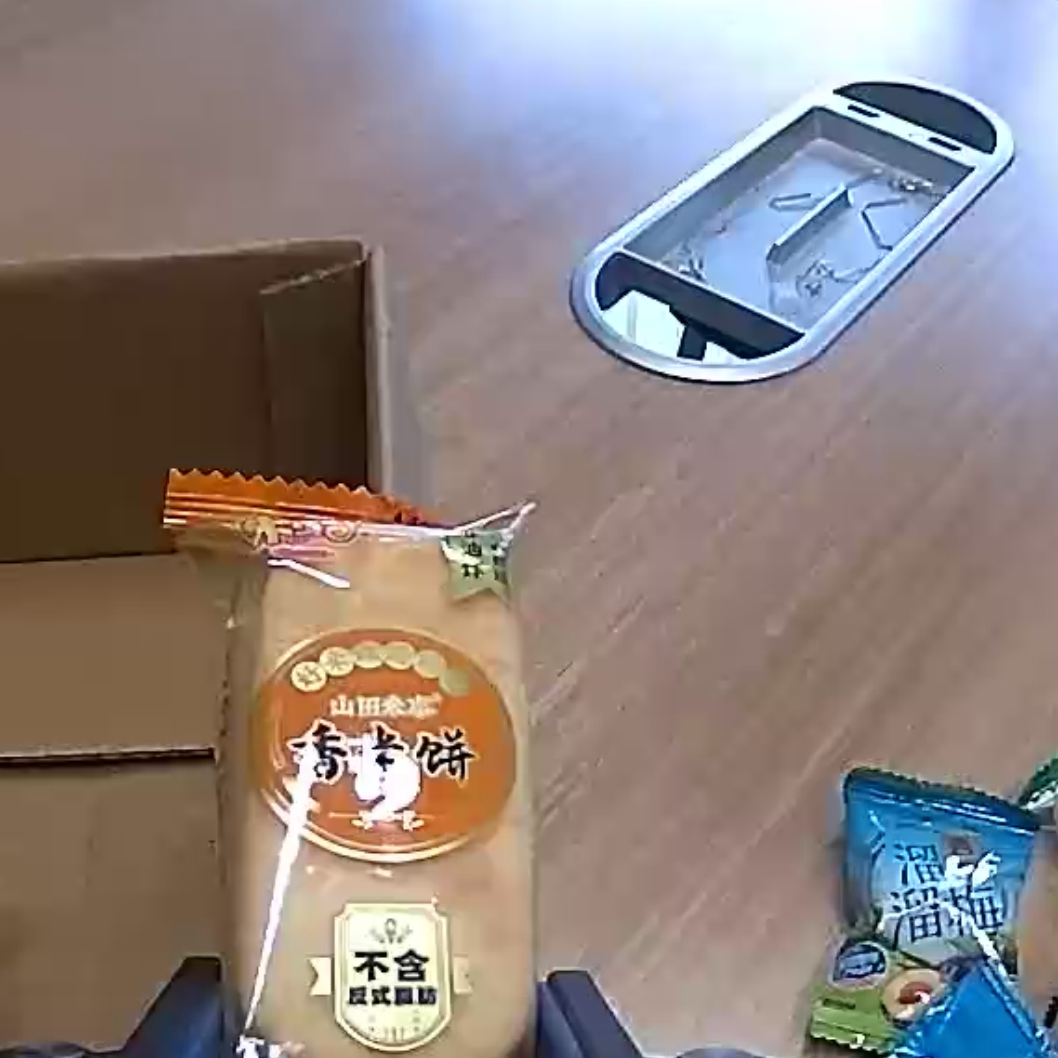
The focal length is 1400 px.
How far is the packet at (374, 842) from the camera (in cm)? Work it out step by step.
Real span ≈ 3.2 cm
Endpoints: (224, 848), (533, 837)
Span in the image = √((533 - 224)² + (848 - 837)²) = 309 px
Depth = focal length · real span / span in the image = 1400 · 3.2 / 309 = 14.5 cm
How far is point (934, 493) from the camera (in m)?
0.382
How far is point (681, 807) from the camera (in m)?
0.322
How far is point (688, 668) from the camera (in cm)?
34.9
